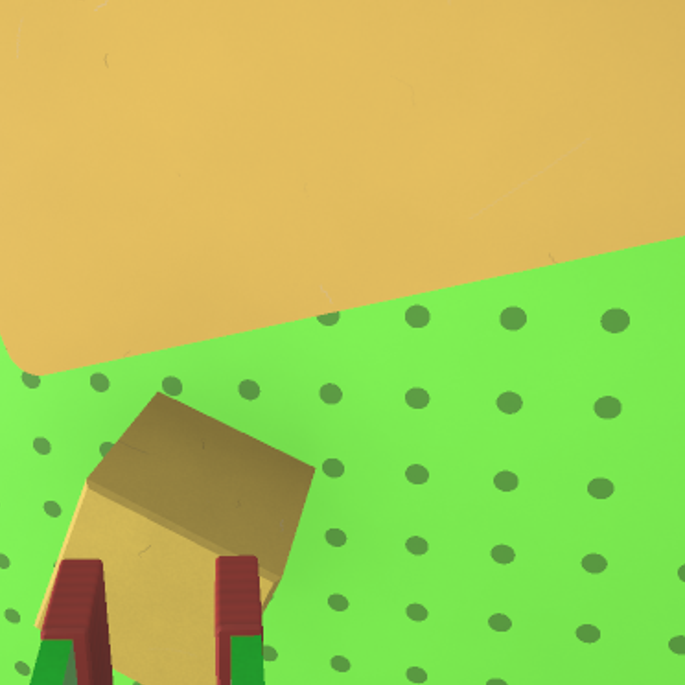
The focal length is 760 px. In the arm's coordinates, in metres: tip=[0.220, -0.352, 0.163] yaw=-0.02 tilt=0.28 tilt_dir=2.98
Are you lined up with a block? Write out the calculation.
Block: at (174, 538)
Where the gripper would land: (266, 410)
Offset right in the picture: about -0.009 m
Offset up in the picture: about -0.008 m
Picture right, in the arm's axes = (cos(yaw), sin(yaw)) = (cos(-0.02), sin(-0.02)) = (1.000, -0.020)
Picture up, in the arm's axes = (-sin(yaw), cos(yaw)) = (0.020, 1.000)
Move = offset right * picture right + offset up * picture up = -0.009 * (1.000, -0.020) + (-0.008) * (0.020, 1.000) = (-0.009, -0.008) m
Goal = tip + move = (0.220, -0.352) + (-0.009, -0.008) = (0.211, -0.360) m
Length of the move = sqrt((-0.009)^2 + (-0.008)^2) = 0.012 m
Lined up (within 0.02 m)? 0.012 < 0.02, so yes
